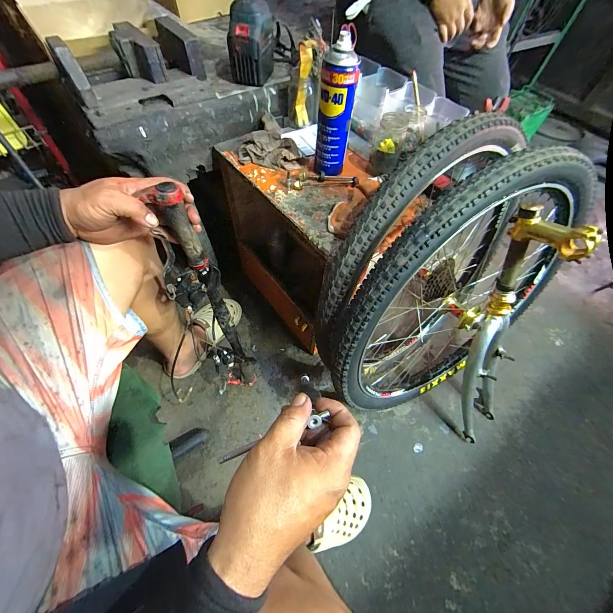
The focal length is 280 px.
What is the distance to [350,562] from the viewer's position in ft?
2.139

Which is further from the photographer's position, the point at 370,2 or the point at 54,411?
the point at 370,2

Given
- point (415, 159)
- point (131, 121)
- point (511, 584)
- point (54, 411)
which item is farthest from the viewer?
point (511, 584)

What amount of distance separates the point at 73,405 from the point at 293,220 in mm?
443

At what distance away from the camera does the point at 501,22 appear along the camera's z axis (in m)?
0.724

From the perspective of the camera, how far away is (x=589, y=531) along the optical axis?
0.698 m

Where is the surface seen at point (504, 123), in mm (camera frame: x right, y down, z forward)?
(337, -311, 474)

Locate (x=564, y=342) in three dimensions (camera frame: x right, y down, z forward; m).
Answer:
(0.899, 0.126, 0.971)

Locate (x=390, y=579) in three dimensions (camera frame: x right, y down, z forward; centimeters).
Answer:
(19.4, 62.9, 64.4)

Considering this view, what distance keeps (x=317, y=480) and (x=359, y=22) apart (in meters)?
0.971

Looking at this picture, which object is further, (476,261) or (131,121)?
(476,261)

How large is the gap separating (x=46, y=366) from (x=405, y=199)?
0.555 metres

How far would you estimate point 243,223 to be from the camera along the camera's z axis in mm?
857

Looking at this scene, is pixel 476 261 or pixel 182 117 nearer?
pixel 182 117

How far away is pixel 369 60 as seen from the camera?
2.322 ft

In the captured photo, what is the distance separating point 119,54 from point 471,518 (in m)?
1.280

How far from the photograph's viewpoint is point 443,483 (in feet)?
2.402

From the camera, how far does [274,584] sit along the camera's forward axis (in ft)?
0.868

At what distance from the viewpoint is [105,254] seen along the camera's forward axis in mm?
431

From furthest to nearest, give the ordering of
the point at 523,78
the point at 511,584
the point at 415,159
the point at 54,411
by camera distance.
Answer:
the point at 523,78 → the point at 511,584 → the point at 415,159 → the point at 54,411

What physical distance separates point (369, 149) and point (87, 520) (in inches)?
31.16

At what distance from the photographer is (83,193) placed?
34.5 cm

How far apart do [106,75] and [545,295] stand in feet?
4.840
